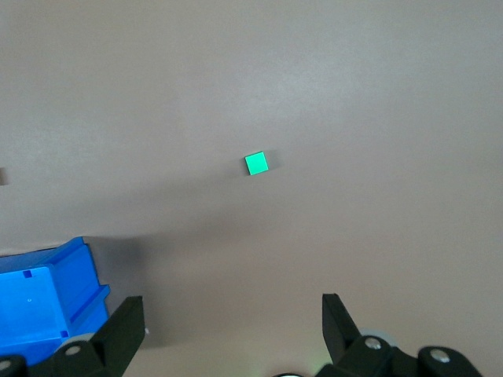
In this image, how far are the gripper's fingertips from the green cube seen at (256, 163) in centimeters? 41.7 centimeters.
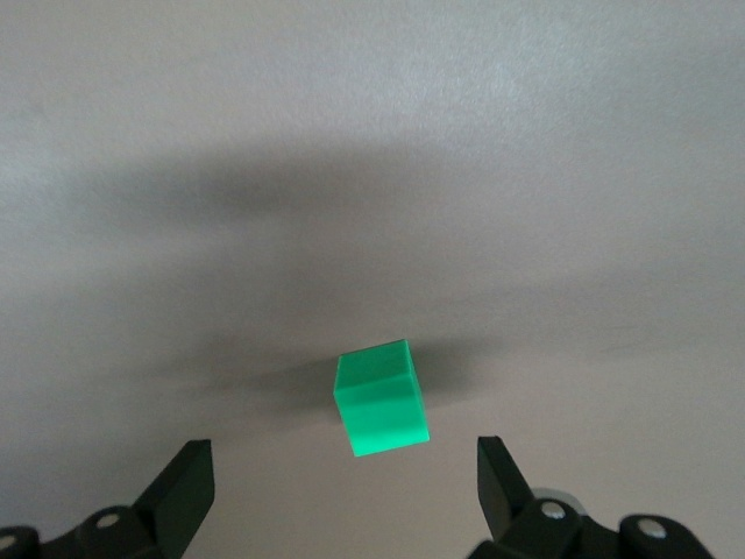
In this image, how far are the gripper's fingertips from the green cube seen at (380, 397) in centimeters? 3.2 centimeters.
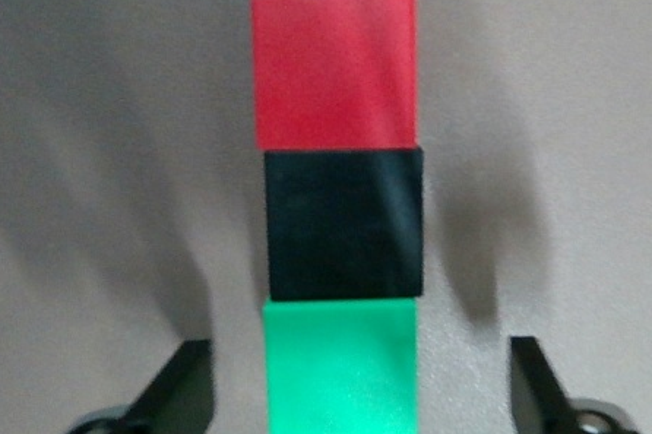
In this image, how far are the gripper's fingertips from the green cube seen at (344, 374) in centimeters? 3.2 centimeters.
